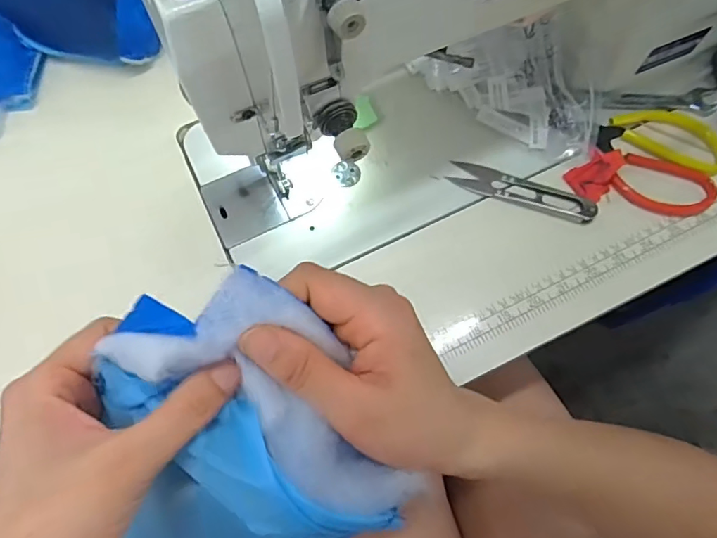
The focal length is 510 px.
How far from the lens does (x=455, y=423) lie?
0.807ft

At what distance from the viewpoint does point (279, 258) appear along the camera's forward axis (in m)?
0.396

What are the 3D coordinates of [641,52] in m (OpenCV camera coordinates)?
(0.220, -0.170, 0.401)

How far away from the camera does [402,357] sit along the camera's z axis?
0.746ft

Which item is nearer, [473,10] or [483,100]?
[473,10]

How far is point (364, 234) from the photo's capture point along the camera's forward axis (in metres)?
0.410

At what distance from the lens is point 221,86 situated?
0.246 m

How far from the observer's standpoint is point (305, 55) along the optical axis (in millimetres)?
249

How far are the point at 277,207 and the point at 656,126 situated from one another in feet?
1.063

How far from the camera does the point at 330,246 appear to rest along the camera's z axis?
40.4 cm

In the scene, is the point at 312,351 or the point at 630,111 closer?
the point at 312,351

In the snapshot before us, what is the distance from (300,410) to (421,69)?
13.17 inches

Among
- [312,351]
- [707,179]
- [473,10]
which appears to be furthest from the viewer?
[707,179]

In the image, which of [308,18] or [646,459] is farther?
[646,459]

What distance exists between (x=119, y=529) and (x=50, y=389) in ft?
0.214

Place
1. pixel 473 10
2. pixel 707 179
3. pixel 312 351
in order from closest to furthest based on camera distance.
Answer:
pixel 312 351
pixel 473 10
pixel 707 179

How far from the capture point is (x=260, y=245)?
1.323 feet

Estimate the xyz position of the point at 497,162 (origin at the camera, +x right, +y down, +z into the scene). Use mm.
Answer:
(116, -90, 427)

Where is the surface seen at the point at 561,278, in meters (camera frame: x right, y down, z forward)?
(0.153, 0.006, 0.392)

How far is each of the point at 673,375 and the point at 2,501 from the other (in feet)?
3.639

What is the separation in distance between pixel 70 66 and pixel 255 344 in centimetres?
40.5

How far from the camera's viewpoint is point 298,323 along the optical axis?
0.220 m

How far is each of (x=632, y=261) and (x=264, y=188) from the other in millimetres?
294
